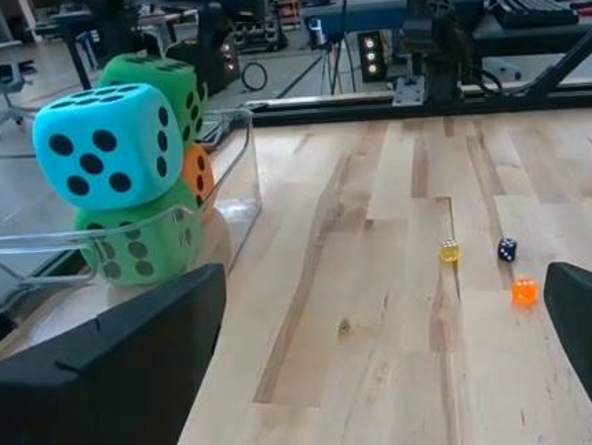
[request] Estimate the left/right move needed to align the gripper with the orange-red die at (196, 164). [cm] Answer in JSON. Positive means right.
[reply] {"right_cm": -17.0}
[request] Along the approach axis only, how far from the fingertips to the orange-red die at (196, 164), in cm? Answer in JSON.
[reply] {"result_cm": 35.2}
